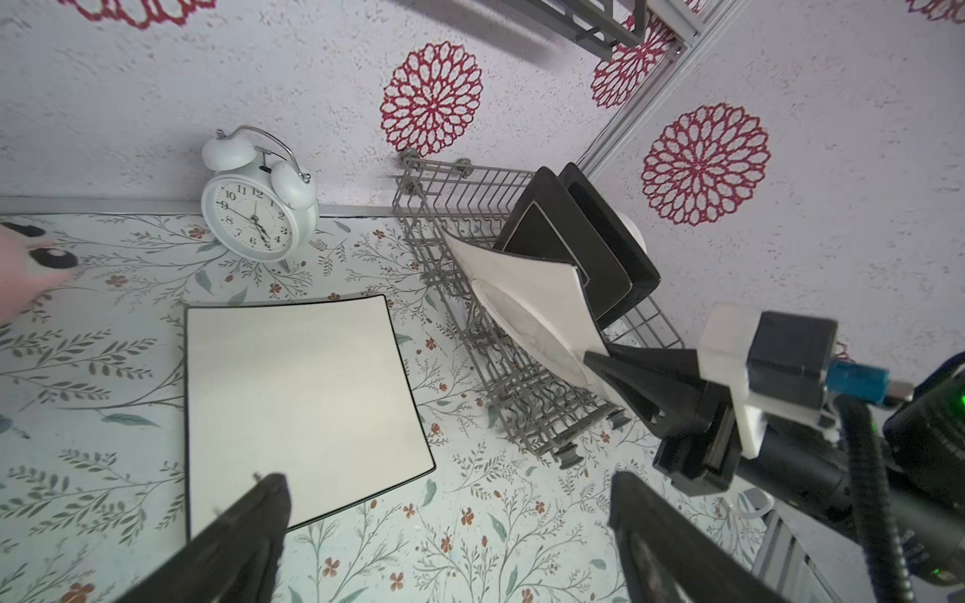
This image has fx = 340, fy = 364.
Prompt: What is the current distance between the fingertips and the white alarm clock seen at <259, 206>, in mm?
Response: roughly 378mm

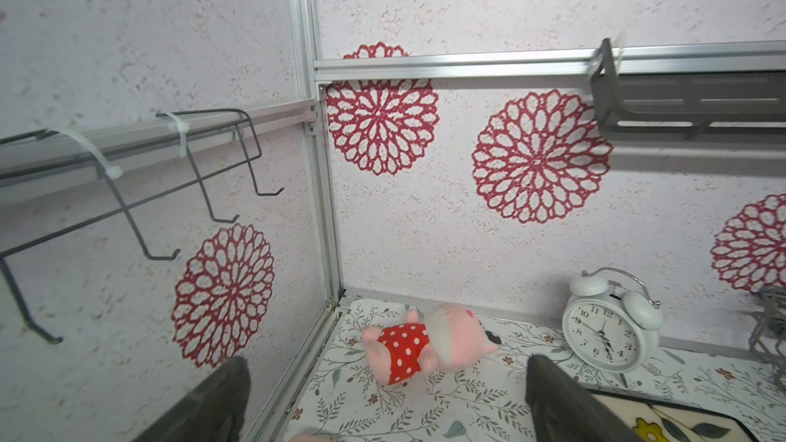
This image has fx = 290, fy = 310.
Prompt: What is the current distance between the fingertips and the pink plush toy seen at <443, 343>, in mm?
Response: roughly 359mm

